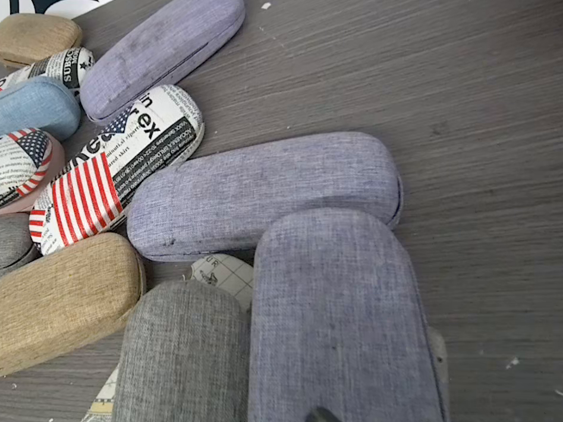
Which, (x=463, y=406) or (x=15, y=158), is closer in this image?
(x=463, y=406)

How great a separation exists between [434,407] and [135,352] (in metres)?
0.11

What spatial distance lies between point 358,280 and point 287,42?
21.8cm

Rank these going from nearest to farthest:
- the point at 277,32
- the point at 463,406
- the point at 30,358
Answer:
1. the point at 463,406
2. the point at 30,358
3. the point at 277,32

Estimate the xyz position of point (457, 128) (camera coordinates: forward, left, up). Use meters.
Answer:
(0.261, -0.090, 0.043)

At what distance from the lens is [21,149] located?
259 mm

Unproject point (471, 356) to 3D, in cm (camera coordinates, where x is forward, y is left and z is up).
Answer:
(21.3, -7.7, -5.9)

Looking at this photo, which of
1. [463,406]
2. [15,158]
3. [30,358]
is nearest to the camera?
[463,406]

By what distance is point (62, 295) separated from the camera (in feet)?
0.74

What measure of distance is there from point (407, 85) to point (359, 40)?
0.05 m

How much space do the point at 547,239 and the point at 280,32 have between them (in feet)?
0.70

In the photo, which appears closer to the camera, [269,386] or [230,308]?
[269,386]

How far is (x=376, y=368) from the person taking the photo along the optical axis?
156 mm

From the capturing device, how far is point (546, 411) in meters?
0.20

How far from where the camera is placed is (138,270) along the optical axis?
237 mm

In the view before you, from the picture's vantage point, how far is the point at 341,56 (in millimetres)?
306

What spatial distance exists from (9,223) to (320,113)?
24.6 centimetres

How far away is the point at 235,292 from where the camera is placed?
0.21 meters

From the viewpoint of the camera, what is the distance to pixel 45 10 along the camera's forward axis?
46.1 centimetres

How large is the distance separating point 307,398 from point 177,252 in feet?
0.38

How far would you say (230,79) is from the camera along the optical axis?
1.058 ft

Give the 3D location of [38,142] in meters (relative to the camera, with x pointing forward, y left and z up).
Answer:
(0.267, 0.184, 0.049)

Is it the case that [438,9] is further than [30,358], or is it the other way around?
[438,9]
